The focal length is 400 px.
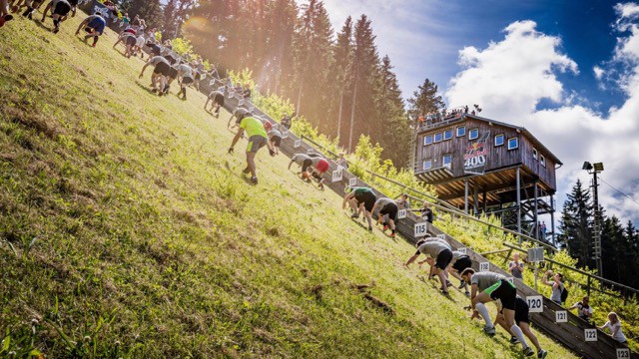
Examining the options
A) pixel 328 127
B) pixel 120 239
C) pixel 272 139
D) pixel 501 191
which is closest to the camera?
pixel 120 239

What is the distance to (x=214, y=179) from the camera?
29.2 ft

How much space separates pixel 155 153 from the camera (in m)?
8.42

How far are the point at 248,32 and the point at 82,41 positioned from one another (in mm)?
46551

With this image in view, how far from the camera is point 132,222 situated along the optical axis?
5465mm

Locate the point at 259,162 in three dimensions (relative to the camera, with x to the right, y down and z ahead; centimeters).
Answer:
(-216, -62, 1444)

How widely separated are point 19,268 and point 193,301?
1720 mm

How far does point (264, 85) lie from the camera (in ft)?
211

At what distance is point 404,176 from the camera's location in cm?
2869

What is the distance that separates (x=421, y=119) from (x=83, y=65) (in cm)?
3643

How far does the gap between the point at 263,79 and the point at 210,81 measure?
1428 inches

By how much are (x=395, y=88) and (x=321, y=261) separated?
6499 cm

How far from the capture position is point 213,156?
10938mm

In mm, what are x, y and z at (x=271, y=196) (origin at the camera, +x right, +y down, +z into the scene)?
(-1250, 451, 10430)

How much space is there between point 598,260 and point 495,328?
80.6ft

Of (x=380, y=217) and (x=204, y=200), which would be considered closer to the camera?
(x=204, y=200)

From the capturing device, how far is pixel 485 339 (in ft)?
28.9

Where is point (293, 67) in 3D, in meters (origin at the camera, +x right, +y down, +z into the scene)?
(-4.01, -17.03, 61.28)

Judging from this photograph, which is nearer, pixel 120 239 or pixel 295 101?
pixel 120 239

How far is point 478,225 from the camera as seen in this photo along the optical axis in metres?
21.9

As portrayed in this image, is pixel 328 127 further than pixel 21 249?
Yes

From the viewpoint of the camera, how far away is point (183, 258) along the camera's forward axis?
5348 mm

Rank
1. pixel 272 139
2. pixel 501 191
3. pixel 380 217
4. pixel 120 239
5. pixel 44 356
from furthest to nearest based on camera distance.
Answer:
pixel 501 191 → pixel 272 139 → pixel 380 217 → pixel 120 239 → pixel 44 356
